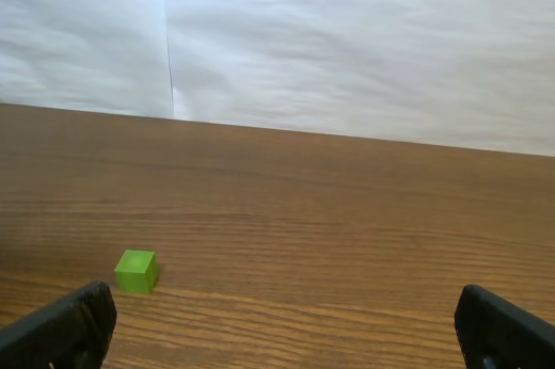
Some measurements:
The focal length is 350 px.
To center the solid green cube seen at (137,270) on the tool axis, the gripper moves 12.8 centimetres to the left and 12.3 centimetres down.
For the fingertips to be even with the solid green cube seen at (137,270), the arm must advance 15.5 centimetres.
